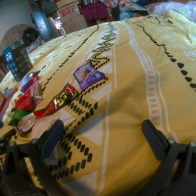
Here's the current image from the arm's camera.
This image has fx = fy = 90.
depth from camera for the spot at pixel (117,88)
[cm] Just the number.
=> 12.0
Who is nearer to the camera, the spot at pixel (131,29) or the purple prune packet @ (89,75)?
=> purple prune packet @ (89,75)
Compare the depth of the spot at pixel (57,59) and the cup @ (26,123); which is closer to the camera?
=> cup @ (26,123)
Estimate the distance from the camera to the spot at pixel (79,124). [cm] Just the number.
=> 11.2
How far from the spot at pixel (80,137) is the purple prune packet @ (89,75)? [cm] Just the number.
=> 11.2
